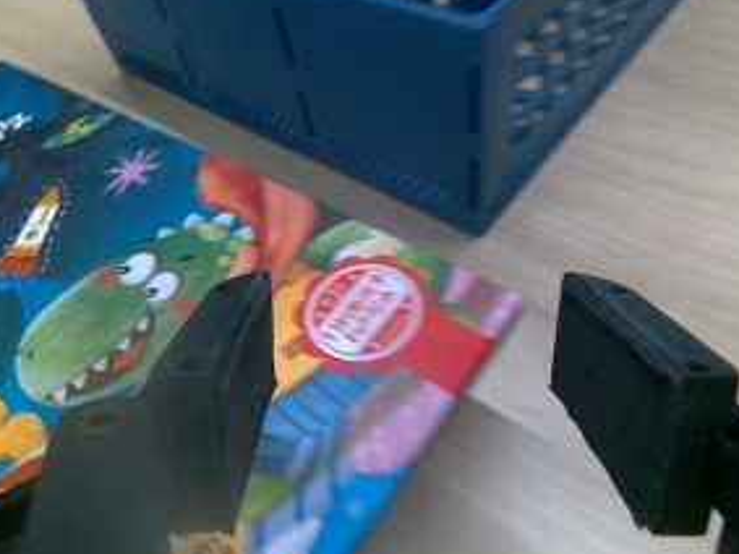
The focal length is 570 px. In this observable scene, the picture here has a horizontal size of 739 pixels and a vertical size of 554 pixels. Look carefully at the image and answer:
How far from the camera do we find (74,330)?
16.7cm

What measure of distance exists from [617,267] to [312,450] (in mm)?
134

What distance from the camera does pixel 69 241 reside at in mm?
190

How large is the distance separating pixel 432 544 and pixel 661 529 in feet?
0.317

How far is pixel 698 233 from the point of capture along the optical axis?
210mm

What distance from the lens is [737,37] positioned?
0.906ft

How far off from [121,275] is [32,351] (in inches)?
1.30

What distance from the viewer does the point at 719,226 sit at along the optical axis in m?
0.211

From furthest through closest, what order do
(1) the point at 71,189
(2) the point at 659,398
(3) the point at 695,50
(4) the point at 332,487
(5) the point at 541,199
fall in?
1. (3) the point at 695,50
2. (5) the point at 541,199
3. (1) the point at 71,189
4. (4) the point at 332,487
5. (2) the point at 659,398

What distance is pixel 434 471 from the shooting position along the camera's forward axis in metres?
0.172

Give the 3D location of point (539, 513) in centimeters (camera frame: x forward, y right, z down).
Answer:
(16.1, 4.8, 6.7)

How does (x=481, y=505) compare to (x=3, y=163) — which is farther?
(x=3, y=163)

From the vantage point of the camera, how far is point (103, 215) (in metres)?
0.194

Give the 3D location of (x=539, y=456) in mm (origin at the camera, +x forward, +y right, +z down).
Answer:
(170, 51, 54)

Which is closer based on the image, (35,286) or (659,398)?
(659,398)

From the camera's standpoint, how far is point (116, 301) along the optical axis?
0.170m

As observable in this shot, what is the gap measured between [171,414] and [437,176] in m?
0.163
